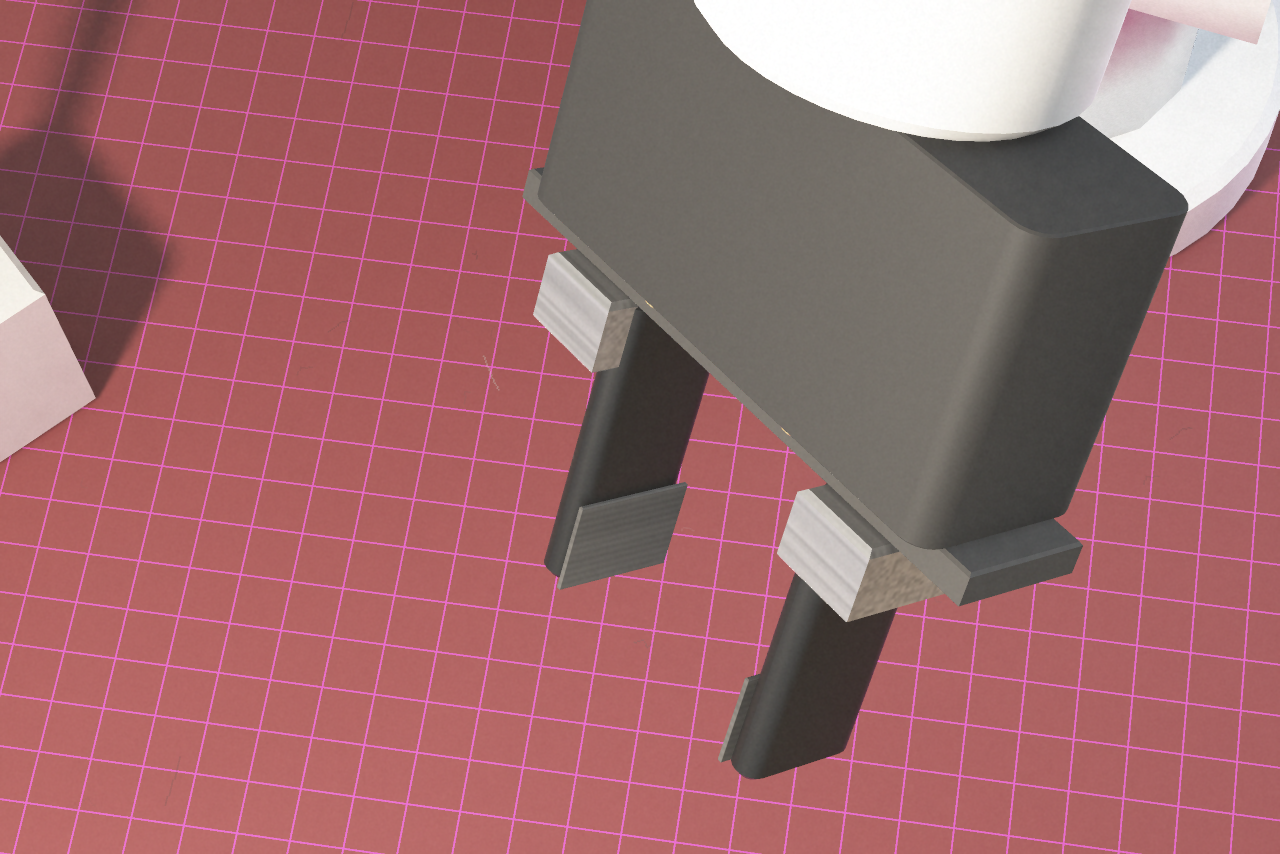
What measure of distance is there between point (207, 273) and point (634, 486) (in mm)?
423

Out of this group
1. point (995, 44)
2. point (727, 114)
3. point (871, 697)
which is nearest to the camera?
point (995, 44)

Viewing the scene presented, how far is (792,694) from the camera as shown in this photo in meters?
0.428

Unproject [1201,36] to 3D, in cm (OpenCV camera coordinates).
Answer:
(16.7, -11.6, 84.4)

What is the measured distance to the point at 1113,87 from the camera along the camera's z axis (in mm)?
803

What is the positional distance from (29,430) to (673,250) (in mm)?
454

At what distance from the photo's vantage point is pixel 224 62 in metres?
0.892

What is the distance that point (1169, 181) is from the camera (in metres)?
0.825

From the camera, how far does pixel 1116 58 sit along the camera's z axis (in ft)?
2.585

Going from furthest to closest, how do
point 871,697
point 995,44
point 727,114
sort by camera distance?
1. point 871,697
2. point 727,114
3. point 995,44

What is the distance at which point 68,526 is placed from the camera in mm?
828

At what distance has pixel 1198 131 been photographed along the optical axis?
831 mm

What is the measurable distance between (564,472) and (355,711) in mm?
93

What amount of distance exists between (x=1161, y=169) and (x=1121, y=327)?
45.5 centimetres

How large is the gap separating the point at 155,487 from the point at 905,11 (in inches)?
19.94

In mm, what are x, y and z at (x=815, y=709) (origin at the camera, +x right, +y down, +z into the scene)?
(27, 43, 434)

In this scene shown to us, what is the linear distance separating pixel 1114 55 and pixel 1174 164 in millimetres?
55

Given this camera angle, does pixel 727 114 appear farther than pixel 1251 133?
No

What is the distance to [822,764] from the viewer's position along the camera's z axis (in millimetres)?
792

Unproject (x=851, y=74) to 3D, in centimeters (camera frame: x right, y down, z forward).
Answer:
(2.8, -4.6, 36.9)

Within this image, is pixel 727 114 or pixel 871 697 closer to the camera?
pixel 727 114

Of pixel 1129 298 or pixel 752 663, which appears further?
pixel 752 663

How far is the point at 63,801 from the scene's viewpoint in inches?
31.27
